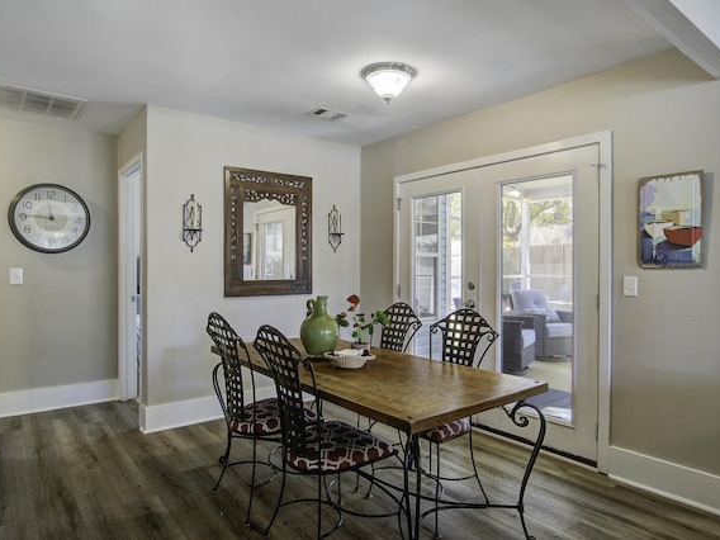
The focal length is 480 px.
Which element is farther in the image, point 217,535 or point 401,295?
point 401,295

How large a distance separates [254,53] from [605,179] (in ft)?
7.30

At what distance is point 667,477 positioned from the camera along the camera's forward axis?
270 centimetres

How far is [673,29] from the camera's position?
2047mm

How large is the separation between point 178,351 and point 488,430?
247 cm

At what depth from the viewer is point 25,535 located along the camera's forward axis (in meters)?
2.23

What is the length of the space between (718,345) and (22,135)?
5180 millimetres

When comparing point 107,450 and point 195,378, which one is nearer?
point 107,450

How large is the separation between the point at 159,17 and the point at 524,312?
2876 mm

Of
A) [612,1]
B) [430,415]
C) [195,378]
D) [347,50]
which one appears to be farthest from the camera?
[195,378]

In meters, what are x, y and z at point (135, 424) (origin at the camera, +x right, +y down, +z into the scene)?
(-1.78, 1.22, 3.77)

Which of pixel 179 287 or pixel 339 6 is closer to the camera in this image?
pixel 339 6

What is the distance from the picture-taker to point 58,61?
2848mm

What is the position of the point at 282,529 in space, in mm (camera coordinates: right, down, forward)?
(-373, 1238, 2290)

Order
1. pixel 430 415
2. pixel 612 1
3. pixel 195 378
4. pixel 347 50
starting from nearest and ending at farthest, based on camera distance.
pixel 430 415, pixel 612 1, pixel 347 50, pixel 195 378

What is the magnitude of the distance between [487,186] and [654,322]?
1.47m

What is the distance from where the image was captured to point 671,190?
2.67 meters

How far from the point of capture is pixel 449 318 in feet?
10.0

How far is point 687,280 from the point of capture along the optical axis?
8.63 feet

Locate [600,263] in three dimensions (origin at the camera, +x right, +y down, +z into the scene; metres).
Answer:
(1.48, -0.04, 3.00)

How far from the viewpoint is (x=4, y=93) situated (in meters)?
3.36

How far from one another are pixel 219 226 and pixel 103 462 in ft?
6.24

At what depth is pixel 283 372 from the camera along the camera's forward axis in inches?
81.2
